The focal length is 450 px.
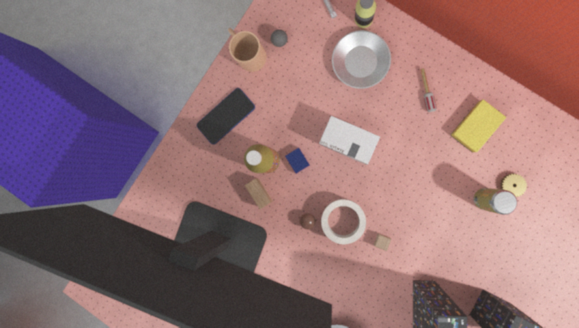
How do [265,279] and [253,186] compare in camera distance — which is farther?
[253,186]

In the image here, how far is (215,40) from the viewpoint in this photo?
212.6 cm

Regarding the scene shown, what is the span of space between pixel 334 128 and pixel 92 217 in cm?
56.6

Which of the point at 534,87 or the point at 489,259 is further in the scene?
the point at 534,87

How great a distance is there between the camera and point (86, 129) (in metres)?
1.57

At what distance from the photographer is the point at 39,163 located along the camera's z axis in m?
1.55

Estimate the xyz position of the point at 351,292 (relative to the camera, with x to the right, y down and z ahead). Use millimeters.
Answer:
(153, 315, 1109)

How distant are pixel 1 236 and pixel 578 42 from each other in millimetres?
1159

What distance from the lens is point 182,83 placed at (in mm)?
2139

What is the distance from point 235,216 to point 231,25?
1264 mm

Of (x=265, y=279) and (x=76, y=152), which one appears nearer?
(x=265, y=279)

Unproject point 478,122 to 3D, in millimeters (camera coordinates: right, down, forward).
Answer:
(441, -96, 1054)

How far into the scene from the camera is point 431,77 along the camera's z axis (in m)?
1.10

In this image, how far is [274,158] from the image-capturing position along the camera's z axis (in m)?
1.04

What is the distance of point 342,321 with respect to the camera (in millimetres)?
1110

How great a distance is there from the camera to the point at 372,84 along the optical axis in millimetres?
1092

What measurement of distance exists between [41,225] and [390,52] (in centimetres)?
83.1
